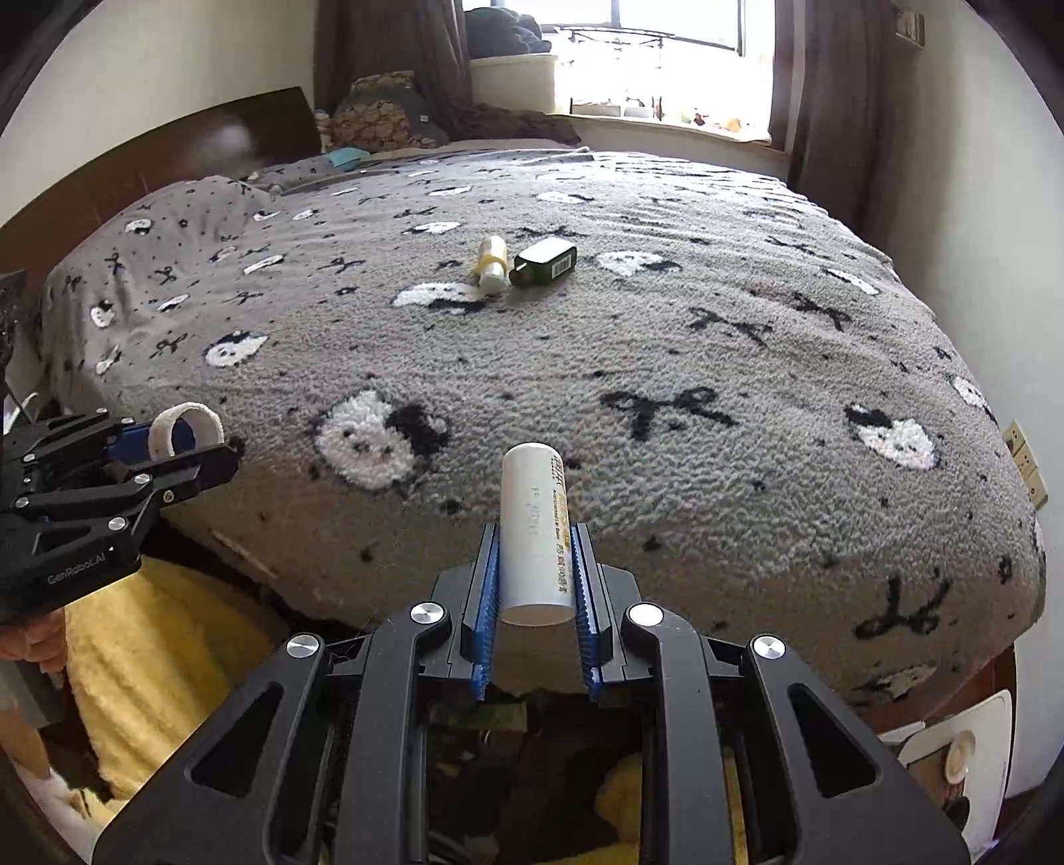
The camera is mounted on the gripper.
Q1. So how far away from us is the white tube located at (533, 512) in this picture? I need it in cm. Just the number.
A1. 11.1

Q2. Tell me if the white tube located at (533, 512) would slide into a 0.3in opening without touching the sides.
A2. No.

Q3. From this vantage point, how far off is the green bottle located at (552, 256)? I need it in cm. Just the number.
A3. 37.8

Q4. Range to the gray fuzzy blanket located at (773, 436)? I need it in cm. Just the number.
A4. 22.5

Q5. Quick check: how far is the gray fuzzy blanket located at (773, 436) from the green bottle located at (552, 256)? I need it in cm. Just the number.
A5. 26.9

